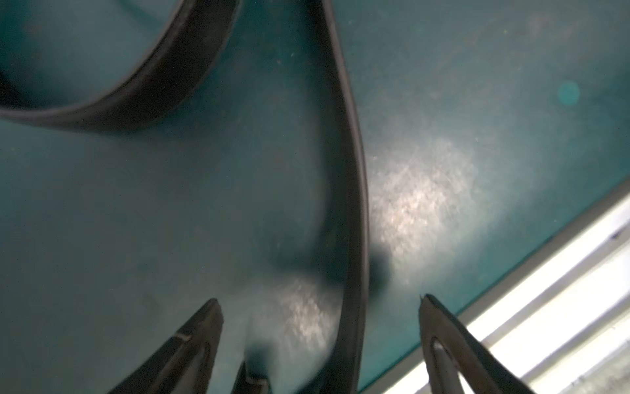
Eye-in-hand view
Left of the end effector or right of it, where's the belt at column 355, row 204? Answer in a sentence.
Answer:
The belt at column 355, row 204 is positioned to the gripper's right.
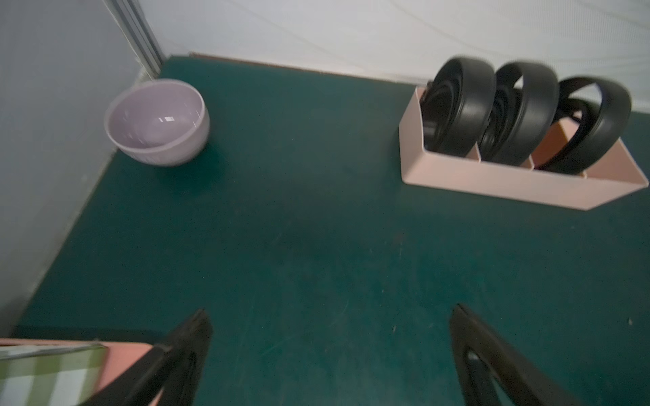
Left of the end effector or right of it, where's the lilac bowl at column 158, row 120? Answer in a sentence.
Answer:
The lilac bowl at column 158, row 120 is positioned to the gripper's left.
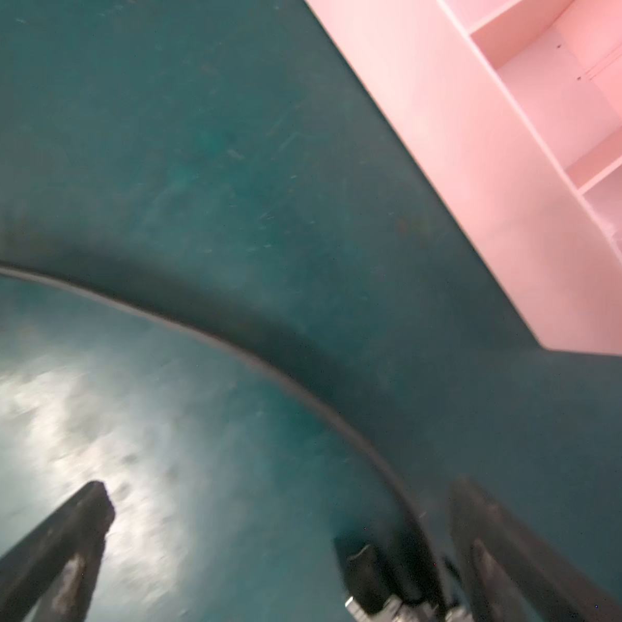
Left of the end effector or right of it, where's the buckle at column 373, row 586? Answer in a sentence.
Answer:
The buckle at column 373, row 586 is positioned to the gripper's right.
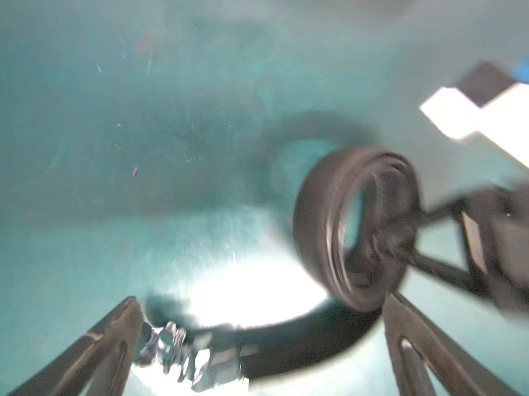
Left of the end effector or right of it, where's the buckle at column 173, row 344? Answer in a sentence.
Answer:
The buckle at column 173, row 344 is positioned to the gripper's left.
